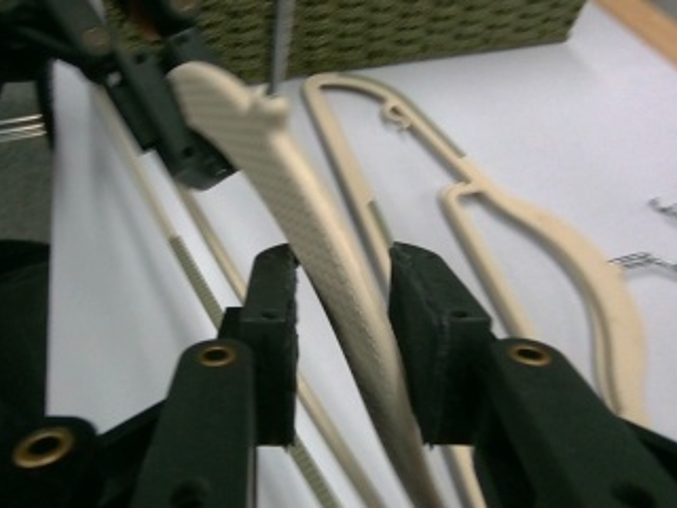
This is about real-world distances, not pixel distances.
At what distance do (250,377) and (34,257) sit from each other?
1.288 ft

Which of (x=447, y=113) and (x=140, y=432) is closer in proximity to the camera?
(x=140, y=432)

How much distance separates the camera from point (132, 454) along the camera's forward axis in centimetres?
6.4

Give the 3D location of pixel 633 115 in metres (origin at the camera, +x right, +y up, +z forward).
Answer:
(0.224, 0.106, 0.366)

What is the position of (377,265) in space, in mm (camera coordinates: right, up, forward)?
(22, -7, 263)

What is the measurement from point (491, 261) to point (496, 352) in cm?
20.9

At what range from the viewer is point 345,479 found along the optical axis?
200 mm

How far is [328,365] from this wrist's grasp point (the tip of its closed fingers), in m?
0.126

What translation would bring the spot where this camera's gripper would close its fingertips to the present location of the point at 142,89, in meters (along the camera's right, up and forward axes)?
(-0.054, 0.052, 0.010)

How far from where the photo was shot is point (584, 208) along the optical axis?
305mm

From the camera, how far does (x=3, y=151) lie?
1.145 m

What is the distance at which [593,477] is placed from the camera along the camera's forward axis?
51 millimetres

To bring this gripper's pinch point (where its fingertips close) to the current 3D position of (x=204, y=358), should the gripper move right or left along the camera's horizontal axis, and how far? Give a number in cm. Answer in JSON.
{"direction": "left", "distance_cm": 2.1}

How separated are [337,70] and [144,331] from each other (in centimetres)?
25.2

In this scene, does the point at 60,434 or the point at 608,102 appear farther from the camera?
the point at 608,102

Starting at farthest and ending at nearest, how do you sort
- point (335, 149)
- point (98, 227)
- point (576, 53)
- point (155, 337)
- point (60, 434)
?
point (576, 53)
point (335, 149)
point (98, 227)
point (155, 337)
point (60, 434)

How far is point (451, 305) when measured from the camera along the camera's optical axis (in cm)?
8.1

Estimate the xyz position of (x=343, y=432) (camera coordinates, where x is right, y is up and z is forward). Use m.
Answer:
(0.002, -0.082, 0.211)

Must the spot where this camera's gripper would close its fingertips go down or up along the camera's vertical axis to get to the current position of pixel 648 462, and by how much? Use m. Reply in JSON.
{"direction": "down", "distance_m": 0.017}

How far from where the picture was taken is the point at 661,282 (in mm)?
276

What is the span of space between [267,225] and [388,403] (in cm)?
19.9

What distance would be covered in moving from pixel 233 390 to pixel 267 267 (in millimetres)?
38

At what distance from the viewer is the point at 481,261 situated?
0.891 feet

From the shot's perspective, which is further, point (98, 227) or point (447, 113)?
point (447, 113)

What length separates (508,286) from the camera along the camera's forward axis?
10.43 inches

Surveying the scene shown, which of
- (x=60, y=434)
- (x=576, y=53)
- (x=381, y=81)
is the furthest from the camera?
(x=576, y=53)

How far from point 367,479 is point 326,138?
0.215 m
